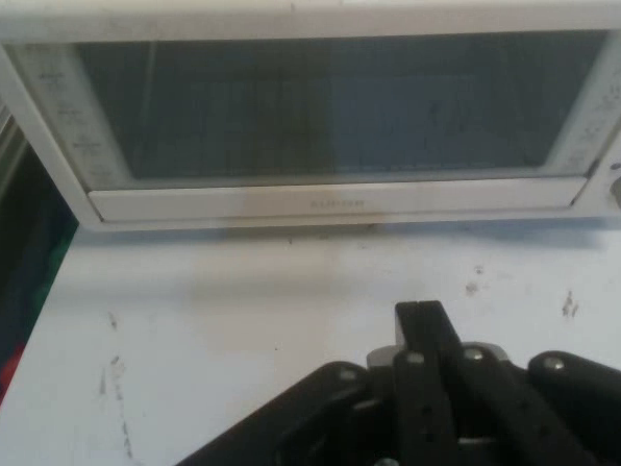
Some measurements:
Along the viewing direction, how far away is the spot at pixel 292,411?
120 millimetres

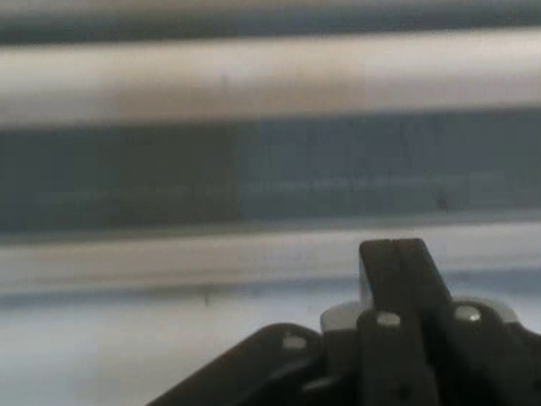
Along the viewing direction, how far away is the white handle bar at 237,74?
255 millimetres

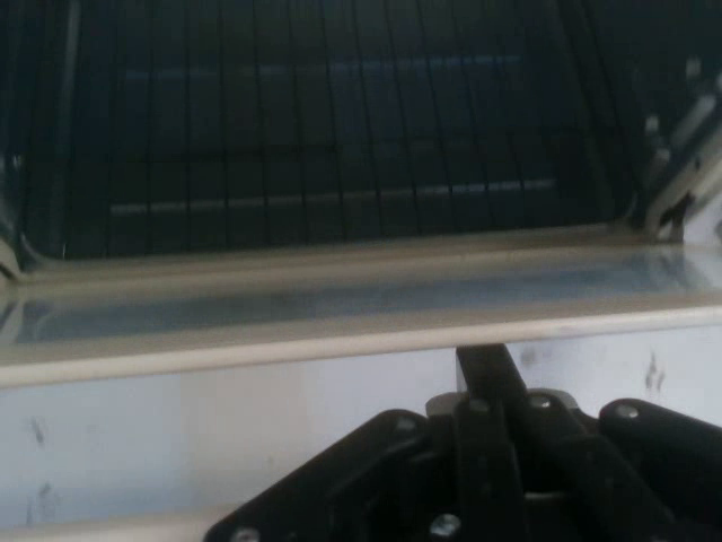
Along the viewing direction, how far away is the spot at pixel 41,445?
390 millimetres

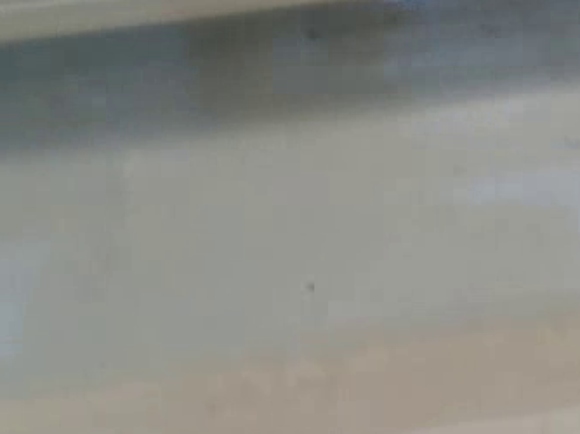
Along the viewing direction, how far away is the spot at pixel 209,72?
373 millimetres

